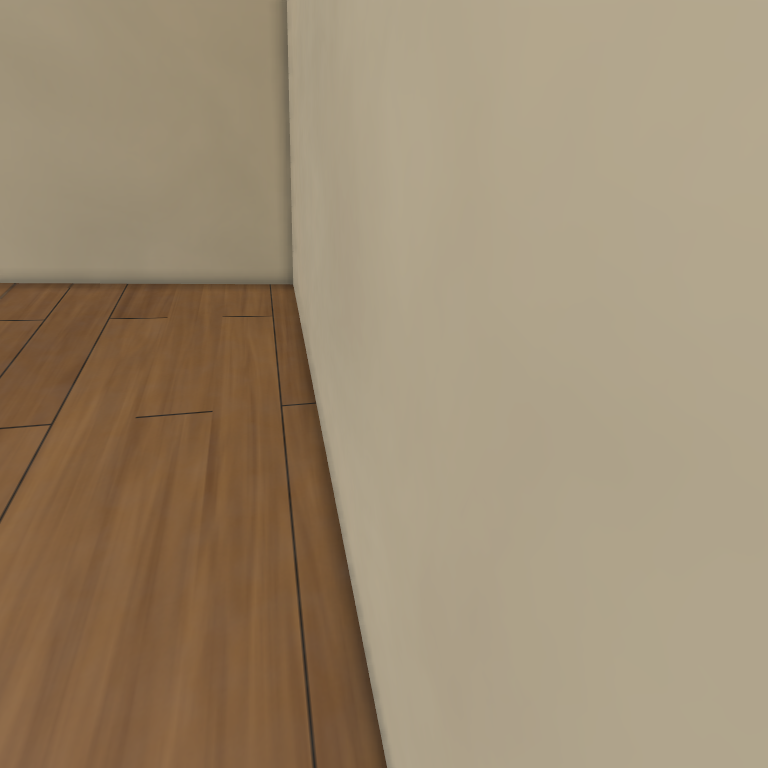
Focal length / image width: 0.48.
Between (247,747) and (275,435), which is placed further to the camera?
(275,435)

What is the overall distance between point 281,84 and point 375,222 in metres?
0.874

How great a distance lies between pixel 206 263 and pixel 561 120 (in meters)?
1.183

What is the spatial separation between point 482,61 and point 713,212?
118 mm

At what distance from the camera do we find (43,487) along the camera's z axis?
1.899 feet

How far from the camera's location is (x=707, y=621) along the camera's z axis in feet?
0.268

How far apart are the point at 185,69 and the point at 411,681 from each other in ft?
3.834

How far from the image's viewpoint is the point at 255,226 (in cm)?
108.6

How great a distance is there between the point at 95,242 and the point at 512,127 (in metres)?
1.222

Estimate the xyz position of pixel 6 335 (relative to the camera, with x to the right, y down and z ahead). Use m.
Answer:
(-0.831, -0.107, 0.847)

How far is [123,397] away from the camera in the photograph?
0.744 metres

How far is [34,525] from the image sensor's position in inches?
20.99

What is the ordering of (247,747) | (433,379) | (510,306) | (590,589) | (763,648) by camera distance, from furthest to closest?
(247,747), (433,379), (510,306), (590,589), (763,648)

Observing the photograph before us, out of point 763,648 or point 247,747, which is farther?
point 247,747

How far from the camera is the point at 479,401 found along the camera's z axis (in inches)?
6.54

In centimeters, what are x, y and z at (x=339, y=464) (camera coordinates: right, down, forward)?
(-6.4, 11.6, 55.5)

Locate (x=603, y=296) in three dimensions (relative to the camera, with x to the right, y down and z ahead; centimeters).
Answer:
(5.8, -2.3, 10.1)

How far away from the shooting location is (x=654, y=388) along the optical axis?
0.090m

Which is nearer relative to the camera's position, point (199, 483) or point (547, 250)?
point (547, 250)

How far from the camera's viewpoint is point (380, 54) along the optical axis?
0.260m

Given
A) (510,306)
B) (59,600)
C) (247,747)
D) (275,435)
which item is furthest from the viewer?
(275,435)

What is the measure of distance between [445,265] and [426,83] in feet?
0.312

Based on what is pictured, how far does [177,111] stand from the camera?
0.889 meters
